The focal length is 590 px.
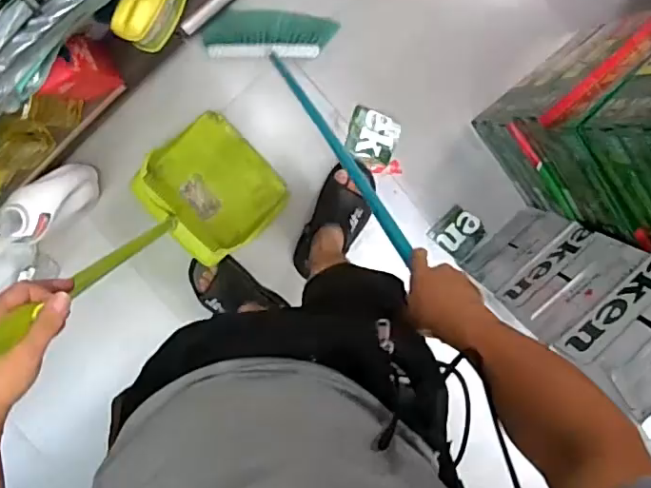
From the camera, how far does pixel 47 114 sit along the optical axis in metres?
1.012

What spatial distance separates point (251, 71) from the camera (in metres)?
1.231

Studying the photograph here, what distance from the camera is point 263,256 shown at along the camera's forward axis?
1317 millimetres

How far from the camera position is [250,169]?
126.4cm

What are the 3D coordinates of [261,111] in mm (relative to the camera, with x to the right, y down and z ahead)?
(-138, -290, 1265)

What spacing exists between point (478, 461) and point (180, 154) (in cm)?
94.7

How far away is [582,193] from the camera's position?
1.035 m

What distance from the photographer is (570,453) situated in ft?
1.291

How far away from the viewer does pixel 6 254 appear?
111.7 cm

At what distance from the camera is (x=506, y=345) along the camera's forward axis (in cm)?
48.6

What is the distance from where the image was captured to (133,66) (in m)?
1.137

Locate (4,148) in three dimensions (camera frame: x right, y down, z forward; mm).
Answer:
(-580, -174, 948)

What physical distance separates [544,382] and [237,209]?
3.032ft

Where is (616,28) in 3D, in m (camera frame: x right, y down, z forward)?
(0.622, -0.444, 1.073)
